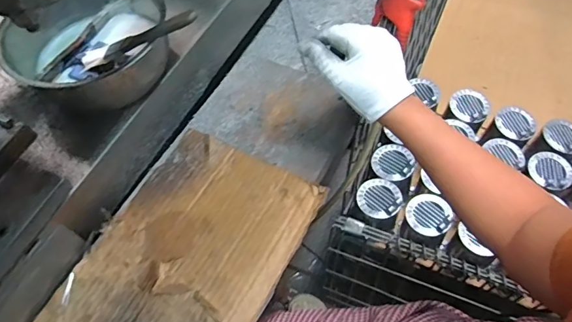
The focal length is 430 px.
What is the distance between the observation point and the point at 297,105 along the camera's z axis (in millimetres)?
608

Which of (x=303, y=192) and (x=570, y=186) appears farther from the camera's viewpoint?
(x=570, y=186)

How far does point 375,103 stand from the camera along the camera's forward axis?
18.19 inches

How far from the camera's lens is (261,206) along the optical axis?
20.13 inches

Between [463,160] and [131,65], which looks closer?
[463,160]

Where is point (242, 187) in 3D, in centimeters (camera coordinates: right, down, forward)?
(-5.2, 3.2, 52.9)

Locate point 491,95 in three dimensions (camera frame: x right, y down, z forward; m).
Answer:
(0.516, -0.164, 1.063)

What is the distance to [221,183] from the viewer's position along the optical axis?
545mm

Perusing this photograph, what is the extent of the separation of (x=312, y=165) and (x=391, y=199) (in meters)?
0.322

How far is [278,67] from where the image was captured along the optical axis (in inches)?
25.56

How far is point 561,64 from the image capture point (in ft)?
3.393

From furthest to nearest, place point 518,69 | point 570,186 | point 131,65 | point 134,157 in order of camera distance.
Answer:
point 518,69 > point 570,186 > point 134,157 > point 131,65

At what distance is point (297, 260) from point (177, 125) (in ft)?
2.478

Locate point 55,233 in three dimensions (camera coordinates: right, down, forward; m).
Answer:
(-0.245, 0.078, 0.483)

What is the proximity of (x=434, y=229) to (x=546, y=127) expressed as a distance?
0.337 meters

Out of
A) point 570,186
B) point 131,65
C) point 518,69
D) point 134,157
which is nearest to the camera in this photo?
point 131,65

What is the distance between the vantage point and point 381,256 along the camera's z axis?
87.8cm

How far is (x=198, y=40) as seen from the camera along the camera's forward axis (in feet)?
2.059

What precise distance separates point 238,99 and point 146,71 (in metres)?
0.134

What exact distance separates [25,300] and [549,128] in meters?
0.916

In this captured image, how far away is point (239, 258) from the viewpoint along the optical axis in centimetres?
48.5

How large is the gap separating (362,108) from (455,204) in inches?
5.65

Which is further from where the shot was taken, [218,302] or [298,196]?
[298,196]
